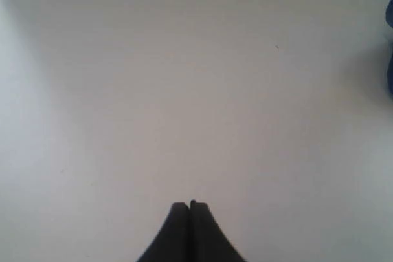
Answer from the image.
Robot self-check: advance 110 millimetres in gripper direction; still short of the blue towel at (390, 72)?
yes
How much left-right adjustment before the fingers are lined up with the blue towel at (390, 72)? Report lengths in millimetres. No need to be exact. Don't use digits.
right: two hundred twelve millimetres
